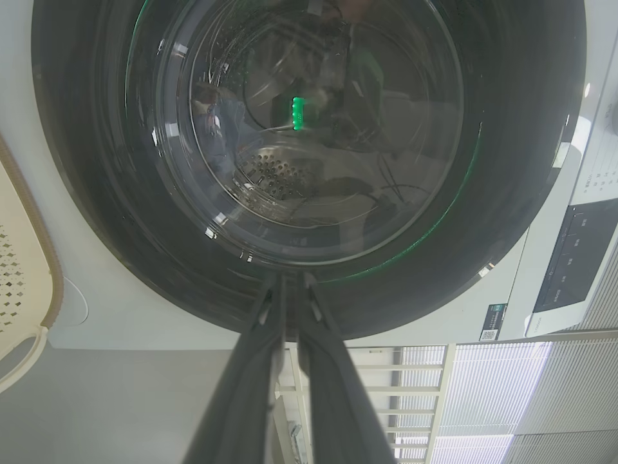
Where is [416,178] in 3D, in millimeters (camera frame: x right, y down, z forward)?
(119, -59, 355)

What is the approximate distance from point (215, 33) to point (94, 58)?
0.120 metres

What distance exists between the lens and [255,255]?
0.410 meters

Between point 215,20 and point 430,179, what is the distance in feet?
0.912

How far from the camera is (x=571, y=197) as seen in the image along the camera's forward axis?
37.1cm

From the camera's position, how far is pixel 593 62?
313 millimetres

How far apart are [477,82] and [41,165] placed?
18.74 inches

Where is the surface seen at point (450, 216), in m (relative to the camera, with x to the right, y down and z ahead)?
(0.153, -0.017, 0.345)

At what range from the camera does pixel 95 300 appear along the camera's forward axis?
0.419 m

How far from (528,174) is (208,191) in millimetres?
347

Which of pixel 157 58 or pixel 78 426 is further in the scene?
pixel 78 426

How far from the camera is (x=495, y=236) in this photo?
334 millimetres

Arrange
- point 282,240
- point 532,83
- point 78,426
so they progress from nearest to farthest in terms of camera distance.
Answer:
point 532,83
point 282,240
point 78,426

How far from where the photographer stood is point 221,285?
1.255 ft

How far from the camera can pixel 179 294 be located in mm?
367

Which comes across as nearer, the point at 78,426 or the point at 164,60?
the point at 164,60

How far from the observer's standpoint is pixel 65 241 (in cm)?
38.9

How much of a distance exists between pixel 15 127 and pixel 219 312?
31.5 cm

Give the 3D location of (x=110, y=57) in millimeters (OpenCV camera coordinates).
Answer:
(-190, -168, 295)

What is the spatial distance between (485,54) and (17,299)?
573 millimetres

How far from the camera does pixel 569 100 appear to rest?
0.275m

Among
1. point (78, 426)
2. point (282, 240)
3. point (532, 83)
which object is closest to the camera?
point (532, 83)
